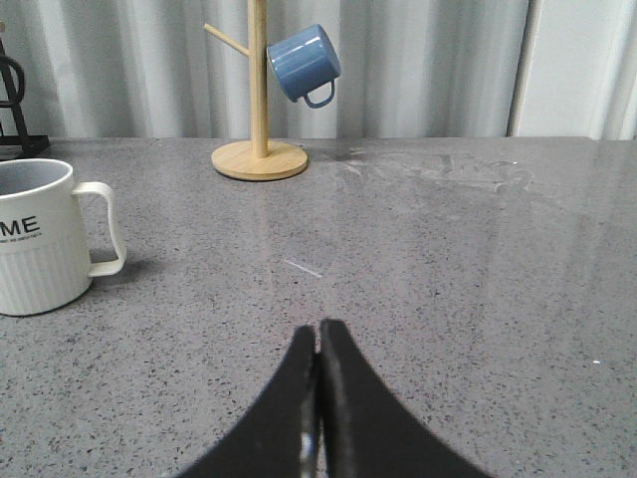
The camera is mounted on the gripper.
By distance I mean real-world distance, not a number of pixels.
> How far does the spot at pixel column 79, row 102 sit from the spot at pixel column 37, row 25? A rough figure will do. Spell it out.
twelve centimetres
> Give me the range from the camera to the spot at pixel column 480, row 432. A rough figure will do. Spell it out.
twenty-six centimetres
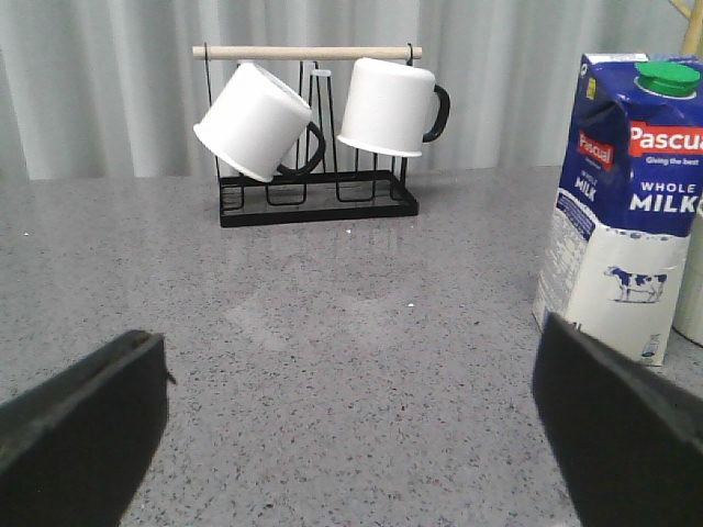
> How far does the spot at pixel column 449, row 119 sit from the spot at pixel column 539, row 51? A rough figure will do. Spell it out.
fifteen centimetres
> Give me the range from the camera to the spot at pixel column 560, row 371. A rough figure will do. Spell it out.
ten centimetres
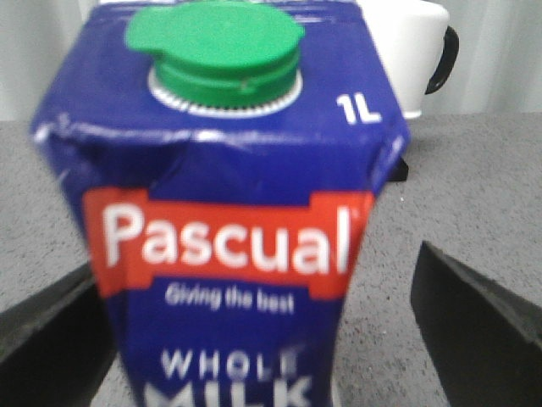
> How far does the spot at pixel column 177, row 283 sit from the spot at pixel column 503, row 80? A rough figure will do. Spell it out.
fifty-nine centimetres
> Give me the range from the camera to the spot at pixel column 260, row 240. A rough figure will do. Spell it out.
eight centimetres
